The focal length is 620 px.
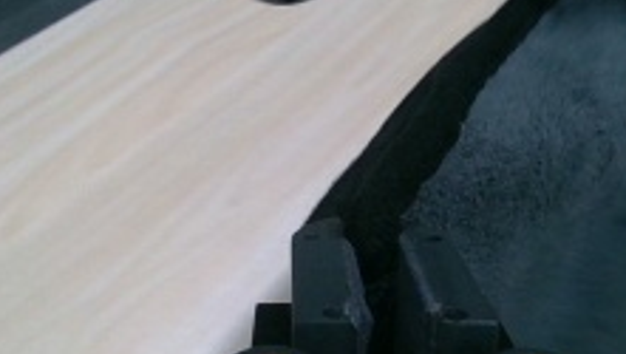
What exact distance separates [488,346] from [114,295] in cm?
19.6

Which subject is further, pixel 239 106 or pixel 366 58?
pixel 366 58

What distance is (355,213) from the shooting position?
0.410ft

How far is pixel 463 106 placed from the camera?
6.05 inches

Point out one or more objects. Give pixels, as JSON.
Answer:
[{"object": "cloth", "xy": [505, 174]}]

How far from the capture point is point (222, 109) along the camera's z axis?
32.1 cm

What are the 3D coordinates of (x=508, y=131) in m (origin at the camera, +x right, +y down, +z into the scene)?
(0.052, -0.012, 0.164)

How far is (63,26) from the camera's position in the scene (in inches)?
14.81

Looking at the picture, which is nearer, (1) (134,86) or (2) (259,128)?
(2) (259,128)

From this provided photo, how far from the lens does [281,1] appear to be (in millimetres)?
411

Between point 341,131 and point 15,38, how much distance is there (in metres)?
1.547

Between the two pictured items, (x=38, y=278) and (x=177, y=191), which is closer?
(x=38, y=278)

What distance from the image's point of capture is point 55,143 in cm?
30.5

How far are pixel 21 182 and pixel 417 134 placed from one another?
8.54 inches

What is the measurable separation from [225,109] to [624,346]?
0.695 feet

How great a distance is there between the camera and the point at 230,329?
230 mm

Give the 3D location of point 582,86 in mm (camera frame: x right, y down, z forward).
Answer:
(78, -26, 180)

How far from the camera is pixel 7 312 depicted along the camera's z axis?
23.7 centimetres
